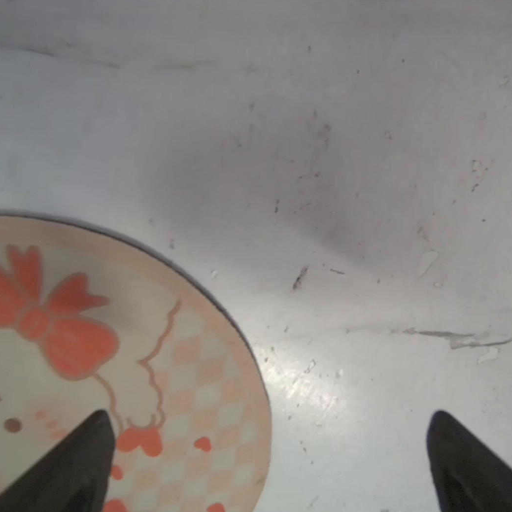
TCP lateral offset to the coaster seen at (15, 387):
Left: 9.5 cm
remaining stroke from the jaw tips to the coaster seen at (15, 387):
2.3 cm
